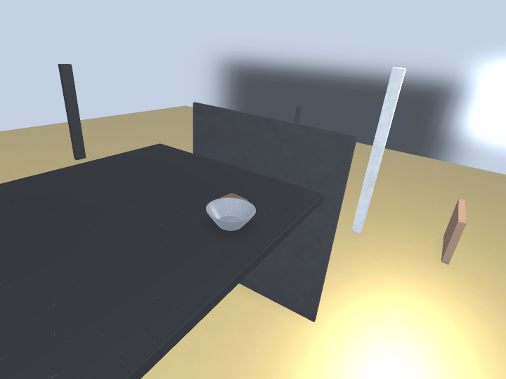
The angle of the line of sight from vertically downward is 65 deg.
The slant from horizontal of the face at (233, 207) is 55 deg.
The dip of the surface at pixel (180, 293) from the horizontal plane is 0 deg.
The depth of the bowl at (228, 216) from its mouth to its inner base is 43 mm.
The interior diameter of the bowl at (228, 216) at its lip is 129 mm.
